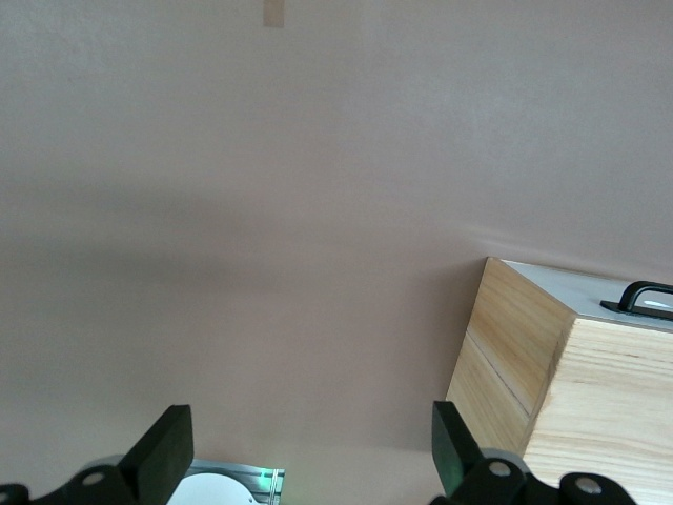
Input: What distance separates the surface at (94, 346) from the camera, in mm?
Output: 570 millimetres
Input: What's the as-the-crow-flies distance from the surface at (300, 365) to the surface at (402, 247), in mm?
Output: 226 millimetres
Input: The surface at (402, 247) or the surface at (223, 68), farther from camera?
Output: the surface at (402, 247)
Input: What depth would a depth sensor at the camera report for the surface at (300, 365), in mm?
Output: 592 millimetres
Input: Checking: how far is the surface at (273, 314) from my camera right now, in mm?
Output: 567 millimetres
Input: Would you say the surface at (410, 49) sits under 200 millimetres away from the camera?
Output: no
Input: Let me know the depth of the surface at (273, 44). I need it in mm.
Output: 470 millimetres
